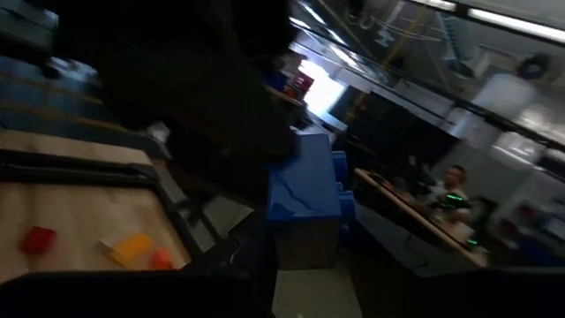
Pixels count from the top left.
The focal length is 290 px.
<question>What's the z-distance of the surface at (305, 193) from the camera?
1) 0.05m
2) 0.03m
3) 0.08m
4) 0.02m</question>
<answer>3) 0.08m</answer>
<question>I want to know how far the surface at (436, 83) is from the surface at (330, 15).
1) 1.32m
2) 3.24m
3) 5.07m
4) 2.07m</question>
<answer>4) 2.07m</answer>
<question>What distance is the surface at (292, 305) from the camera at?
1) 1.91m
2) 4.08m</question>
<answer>1) 1.91m</answer>
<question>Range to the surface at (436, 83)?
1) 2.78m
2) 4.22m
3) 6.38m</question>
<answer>2) 4.22m</answer>
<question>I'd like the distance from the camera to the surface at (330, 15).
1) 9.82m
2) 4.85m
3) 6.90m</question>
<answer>2) 4.85m</answer>
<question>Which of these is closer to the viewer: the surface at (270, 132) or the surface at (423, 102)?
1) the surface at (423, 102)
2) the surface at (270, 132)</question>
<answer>2) the surface at (270, 132)</answer>
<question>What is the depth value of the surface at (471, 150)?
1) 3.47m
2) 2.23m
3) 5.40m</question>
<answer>1) 3.47m</answer>
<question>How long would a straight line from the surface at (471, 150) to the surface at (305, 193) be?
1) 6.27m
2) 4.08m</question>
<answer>2) 4.08m</answer>
